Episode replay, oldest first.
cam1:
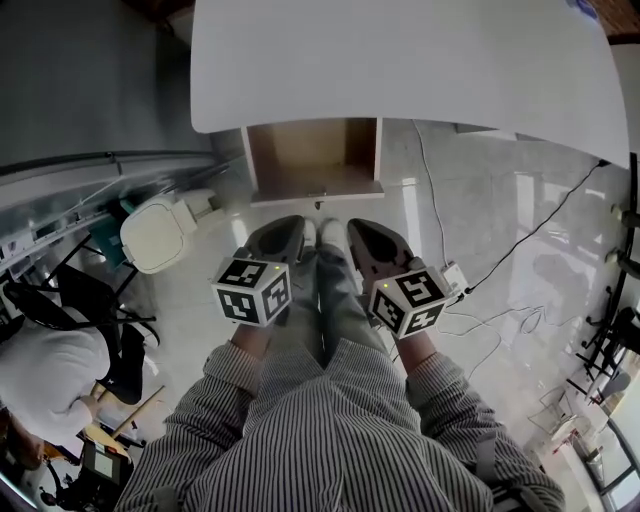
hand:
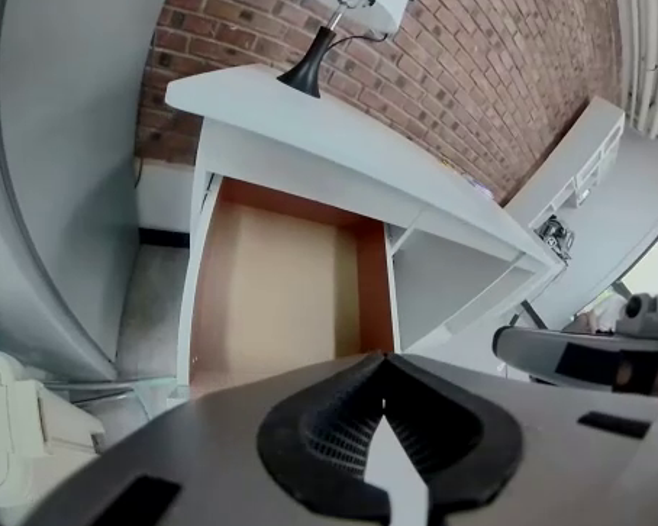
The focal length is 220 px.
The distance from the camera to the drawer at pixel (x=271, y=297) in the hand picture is 37 centimetres.
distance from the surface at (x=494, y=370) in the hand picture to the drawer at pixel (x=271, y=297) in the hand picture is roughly 155 centimetres
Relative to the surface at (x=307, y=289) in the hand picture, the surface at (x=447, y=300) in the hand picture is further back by 40 centimetres.
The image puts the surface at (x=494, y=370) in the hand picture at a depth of 113 centimetres.
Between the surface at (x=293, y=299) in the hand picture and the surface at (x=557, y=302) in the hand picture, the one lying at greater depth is the surface at (x=557, y=302) in the hand picture.
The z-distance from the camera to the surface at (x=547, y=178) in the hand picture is 99 centimetres.
